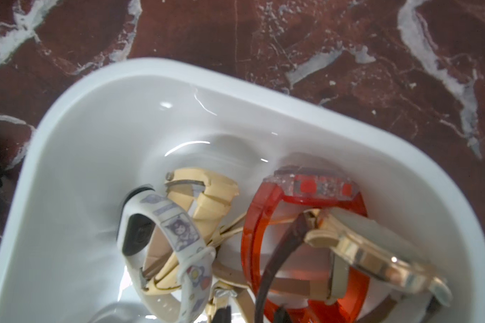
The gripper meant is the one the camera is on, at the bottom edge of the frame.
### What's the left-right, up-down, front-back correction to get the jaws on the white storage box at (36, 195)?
Head 9 centimetres to the left, 4 centimetres up and 2 centimetres forward.

